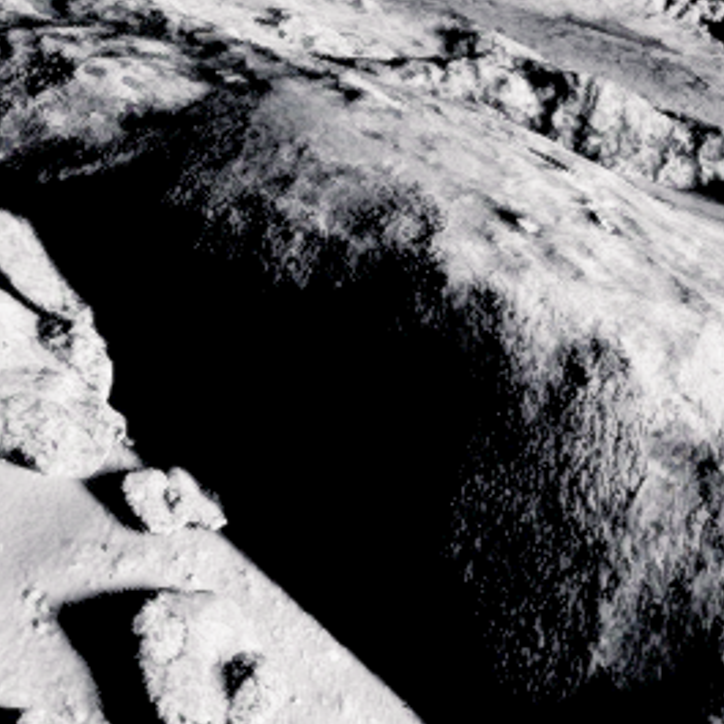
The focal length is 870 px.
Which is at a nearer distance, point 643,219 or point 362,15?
point 643,219

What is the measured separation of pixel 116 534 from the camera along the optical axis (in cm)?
574

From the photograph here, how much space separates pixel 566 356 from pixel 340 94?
439 cm

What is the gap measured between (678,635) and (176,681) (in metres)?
3.32

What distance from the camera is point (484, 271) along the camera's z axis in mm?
6676

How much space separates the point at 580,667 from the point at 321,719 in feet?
5.79

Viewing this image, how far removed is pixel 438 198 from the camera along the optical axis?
7.58 metres

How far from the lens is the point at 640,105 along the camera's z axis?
20.4 meters

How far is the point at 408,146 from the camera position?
331 inches

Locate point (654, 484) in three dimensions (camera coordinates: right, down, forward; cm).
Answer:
(209, 85, 619)

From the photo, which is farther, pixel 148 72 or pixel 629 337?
pixel 148 72

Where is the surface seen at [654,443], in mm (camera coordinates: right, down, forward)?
(2128, 569, 6292)

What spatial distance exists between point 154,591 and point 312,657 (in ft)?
3.78

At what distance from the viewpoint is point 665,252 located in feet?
29.9

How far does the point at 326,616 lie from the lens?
6177 mm

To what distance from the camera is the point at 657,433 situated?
6.32 m

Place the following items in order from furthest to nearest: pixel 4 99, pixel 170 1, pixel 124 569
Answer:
pixel 170 1 > pixel 4 99 > pixel 124 569

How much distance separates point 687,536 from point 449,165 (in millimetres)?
4088

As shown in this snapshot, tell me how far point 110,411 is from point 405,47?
29.4m

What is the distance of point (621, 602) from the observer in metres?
6.02

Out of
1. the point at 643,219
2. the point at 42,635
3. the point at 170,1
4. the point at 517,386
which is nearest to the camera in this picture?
the point at 42,635

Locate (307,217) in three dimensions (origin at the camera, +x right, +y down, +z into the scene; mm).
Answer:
(-417, -1177, 6910)

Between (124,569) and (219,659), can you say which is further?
(124,569)
